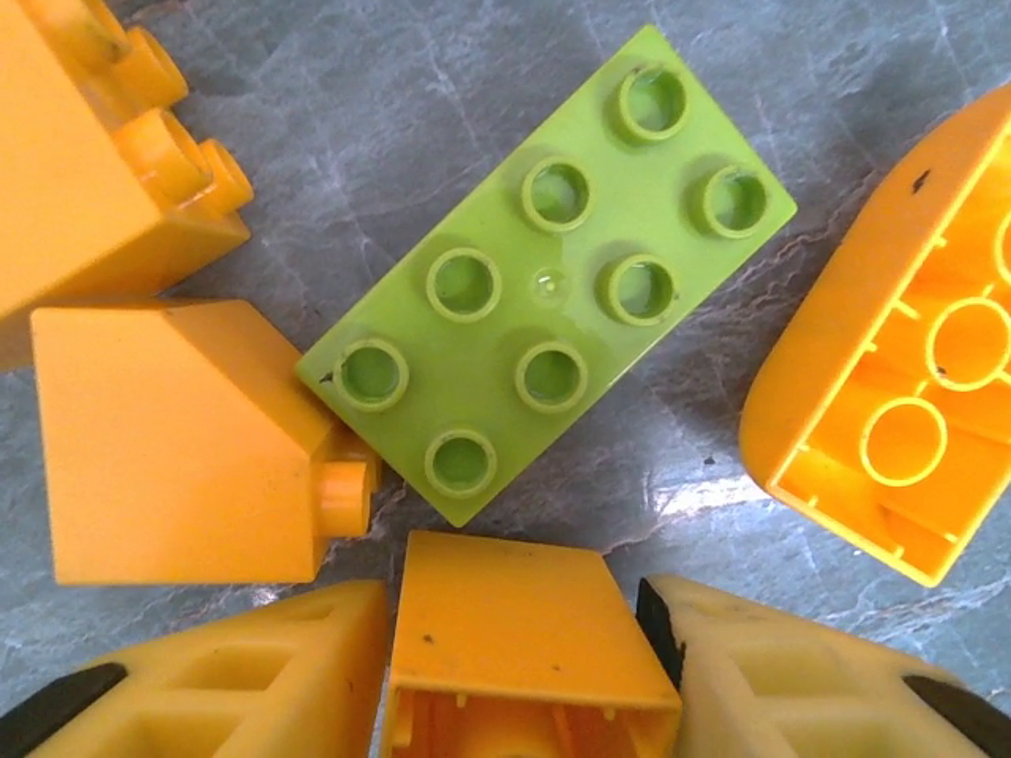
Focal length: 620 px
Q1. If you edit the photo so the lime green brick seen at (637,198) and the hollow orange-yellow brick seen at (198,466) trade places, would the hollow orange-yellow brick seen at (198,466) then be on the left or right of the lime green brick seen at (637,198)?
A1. Right

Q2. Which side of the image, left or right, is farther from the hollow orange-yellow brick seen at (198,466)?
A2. Right

